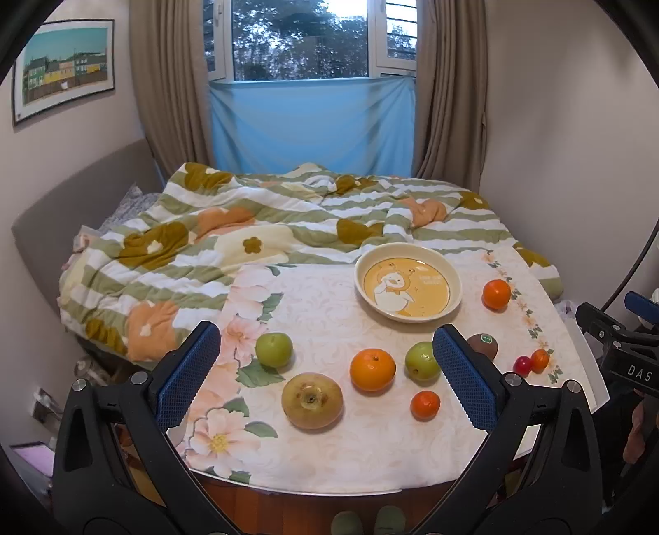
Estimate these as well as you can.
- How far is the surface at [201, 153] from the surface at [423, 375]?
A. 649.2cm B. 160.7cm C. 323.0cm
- B
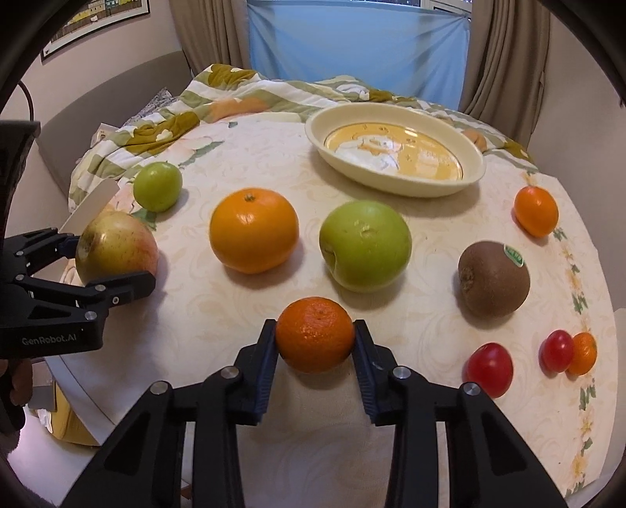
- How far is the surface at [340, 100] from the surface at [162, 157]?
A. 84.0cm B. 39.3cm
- A
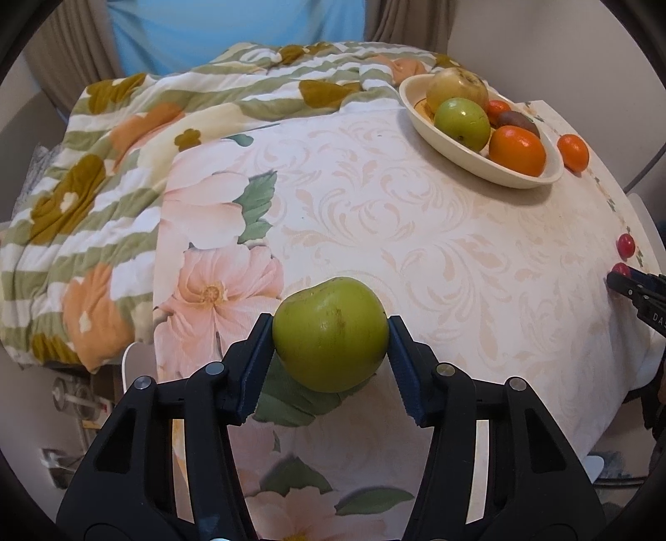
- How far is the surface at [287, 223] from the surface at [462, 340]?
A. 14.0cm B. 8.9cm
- A
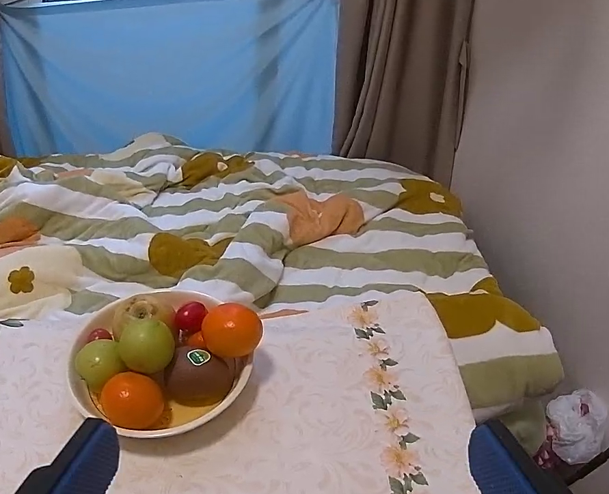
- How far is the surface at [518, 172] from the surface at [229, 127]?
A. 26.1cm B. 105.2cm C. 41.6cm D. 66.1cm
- B
